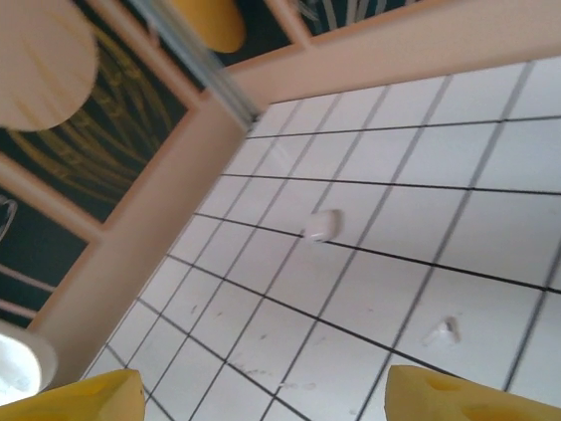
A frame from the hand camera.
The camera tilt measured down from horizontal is 35°.
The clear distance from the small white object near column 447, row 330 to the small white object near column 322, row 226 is 18.6 cm.
